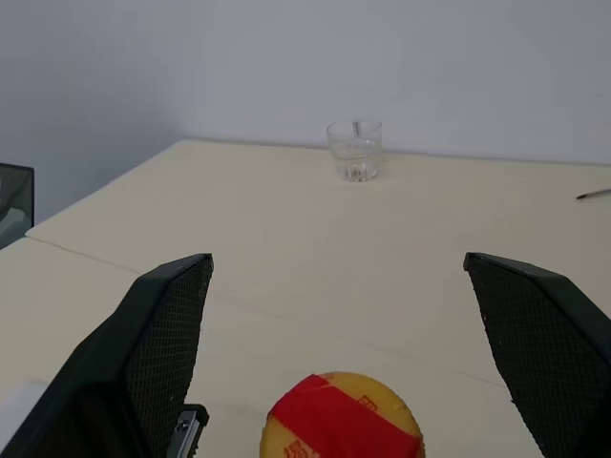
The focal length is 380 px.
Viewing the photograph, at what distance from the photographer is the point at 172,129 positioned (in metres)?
0.855

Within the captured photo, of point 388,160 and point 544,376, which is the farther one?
point 388,160

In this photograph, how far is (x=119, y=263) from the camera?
0.504m

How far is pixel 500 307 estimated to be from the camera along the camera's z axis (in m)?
0.086

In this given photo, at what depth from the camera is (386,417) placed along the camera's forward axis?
8.8 cm

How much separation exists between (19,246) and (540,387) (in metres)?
0.722

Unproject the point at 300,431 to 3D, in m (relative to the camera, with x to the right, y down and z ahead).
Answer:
(0.000, 0.049, 0.091)

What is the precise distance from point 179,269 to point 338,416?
0.166 ft

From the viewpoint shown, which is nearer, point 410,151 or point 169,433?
point 169,433

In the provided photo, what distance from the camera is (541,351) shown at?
72 mm

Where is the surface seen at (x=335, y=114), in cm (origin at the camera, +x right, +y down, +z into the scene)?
(6.0, -20.1, 65.1)

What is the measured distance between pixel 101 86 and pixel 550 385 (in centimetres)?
101.7

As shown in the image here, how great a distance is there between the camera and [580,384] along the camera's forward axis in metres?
0.062

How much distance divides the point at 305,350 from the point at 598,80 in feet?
1.585

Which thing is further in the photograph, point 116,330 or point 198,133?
point 198,133

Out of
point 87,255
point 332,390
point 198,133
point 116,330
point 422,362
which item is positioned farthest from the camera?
point 198,133

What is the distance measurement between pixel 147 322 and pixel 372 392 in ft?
0.190

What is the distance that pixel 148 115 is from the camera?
0.863 m

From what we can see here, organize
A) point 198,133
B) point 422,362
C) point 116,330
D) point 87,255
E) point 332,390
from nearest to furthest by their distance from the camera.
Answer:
point 116,330 → point 332,390 → point 422,362 → point 87,255 → point 198,133

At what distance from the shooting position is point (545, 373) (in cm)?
7.1

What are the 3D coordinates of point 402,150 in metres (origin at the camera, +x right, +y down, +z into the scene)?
(0.171, -0.134, 0.632)

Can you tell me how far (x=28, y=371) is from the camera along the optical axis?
0.375m
